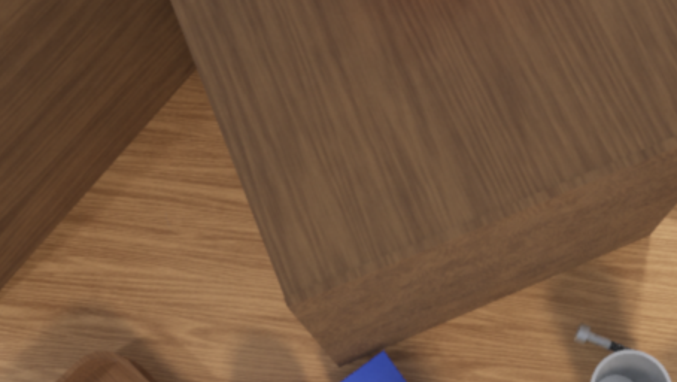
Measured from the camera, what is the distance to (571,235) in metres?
0.748

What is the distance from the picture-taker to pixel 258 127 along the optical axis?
636mm

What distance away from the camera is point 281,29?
65.5 centimetres

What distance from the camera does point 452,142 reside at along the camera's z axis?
2.036 ft

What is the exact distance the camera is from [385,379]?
0.866 m

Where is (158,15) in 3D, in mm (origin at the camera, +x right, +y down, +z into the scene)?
(-155, -153, 883)

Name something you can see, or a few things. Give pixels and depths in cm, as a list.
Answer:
- bolt (597,339): 87.5 cm

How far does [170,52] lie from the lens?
0.941 m

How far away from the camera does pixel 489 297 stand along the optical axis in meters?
0.876

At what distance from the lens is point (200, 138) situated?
0.984m
